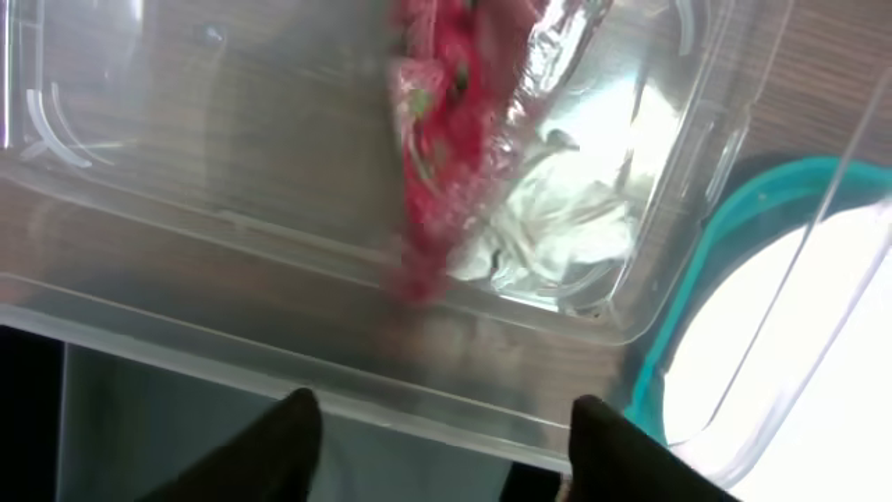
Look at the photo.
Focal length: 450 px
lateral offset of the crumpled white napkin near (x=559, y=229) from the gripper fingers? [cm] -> 4.2 cm right.
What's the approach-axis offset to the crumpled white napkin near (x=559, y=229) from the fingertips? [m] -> 0.083 m.
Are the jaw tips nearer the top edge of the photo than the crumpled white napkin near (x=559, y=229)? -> No.
